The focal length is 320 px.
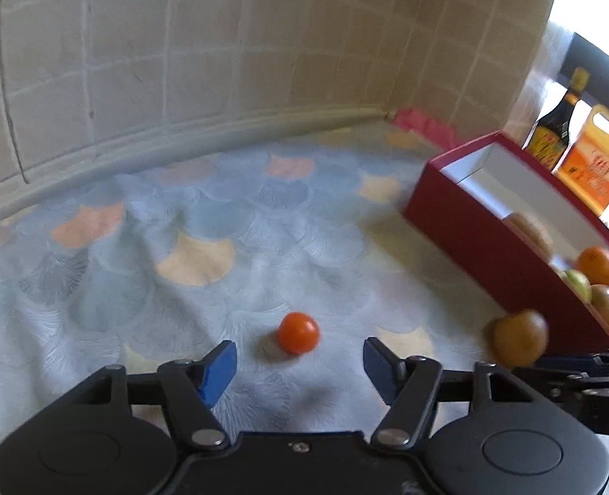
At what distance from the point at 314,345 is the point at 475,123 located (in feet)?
1.349

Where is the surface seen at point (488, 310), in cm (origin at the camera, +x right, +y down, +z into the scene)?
(15.7, 5.1, 23.5)

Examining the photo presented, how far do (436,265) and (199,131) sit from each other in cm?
26.6

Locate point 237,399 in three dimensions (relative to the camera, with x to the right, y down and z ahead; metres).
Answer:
(-0.034, 0.078, 0.147)

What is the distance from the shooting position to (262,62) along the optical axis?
299 mm

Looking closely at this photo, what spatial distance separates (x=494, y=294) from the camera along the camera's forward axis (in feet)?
0.804

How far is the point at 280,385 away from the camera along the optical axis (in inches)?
6.20

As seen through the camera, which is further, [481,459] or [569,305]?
[569,305]

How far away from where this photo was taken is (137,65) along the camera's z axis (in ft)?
0.708

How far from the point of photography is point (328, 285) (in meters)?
0.216

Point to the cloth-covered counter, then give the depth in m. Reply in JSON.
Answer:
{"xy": [171, 248], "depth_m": 0.205}

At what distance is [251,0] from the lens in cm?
23.7

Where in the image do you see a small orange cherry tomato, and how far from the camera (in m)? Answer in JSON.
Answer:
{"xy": [298, 333], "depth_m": 0.166}

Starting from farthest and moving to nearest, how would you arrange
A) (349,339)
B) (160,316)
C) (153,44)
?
(153,44) → (349,339) → (160,316)

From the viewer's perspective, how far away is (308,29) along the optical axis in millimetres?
301

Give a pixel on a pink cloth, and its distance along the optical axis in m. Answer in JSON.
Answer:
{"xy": [422, 125], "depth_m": 0.445}

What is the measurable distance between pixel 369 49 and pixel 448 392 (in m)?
0.442

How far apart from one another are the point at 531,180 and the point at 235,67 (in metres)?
0.398

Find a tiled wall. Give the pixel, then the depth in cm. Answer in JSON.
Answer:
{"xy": [171, 78], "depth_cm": 24.8}

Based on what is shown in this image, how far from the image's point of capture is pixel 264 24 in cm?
26.7

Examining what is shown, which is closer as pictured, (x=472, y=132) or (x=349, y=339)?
(x=349, y=339)
